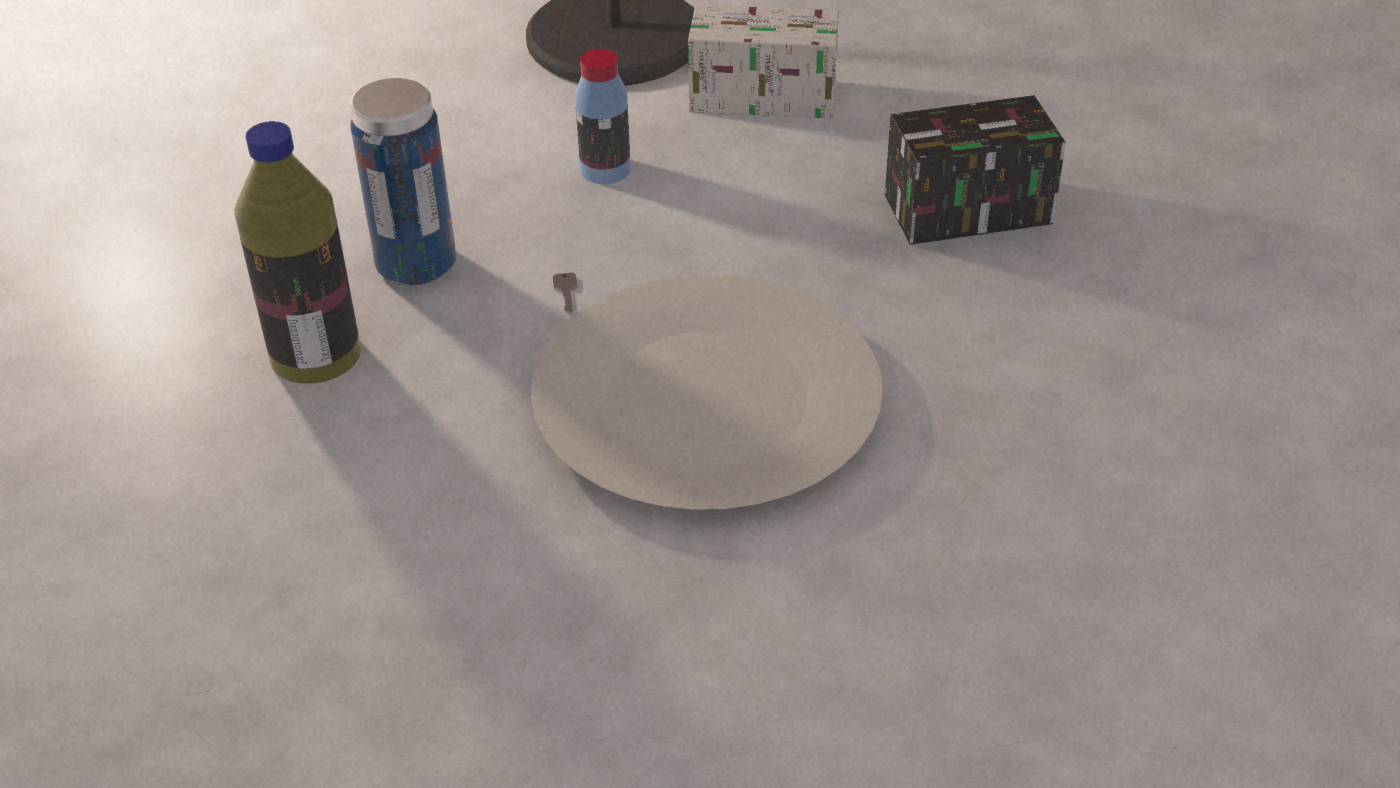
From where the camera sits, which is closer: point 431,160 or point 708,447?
point 708,447

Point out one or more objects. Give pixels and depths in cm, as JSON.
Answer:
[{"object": "bottle", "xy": [295, 262], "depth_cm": 118.0}, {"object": "key", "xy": [565, 286], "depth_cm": 132.9}]

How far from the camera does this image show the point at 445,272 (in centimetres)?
133.9

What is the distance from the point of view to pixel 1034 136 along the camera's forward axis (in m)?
1.337

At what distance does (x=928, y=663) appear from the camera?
41.51 inches

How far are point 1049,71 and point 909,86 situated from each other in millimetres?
131

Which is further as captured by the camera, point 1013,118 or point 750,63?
point 750,63

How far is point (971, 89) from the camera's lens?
1536 millimetres

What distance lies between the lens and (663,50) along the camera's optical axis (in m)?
1.558

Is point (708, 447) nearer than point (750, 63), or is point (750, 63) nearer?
point (708, 447)

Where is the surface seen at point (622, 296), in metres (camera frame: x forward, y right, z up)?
(1.299, -0.059, 0.074)

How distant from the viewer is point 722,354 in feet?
4.152

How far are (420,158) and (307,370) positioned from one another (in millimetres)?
176

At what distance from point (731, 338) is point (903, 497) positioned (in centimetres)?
19.9

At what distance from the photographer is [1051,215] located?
1378 millimetres

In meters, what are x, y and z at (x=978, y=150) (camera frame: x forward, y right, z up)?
(1.323, 0.215, 0.188)

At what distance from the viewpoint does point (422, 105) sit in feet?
4.088

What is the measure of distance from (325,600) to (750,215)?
497 millimetres
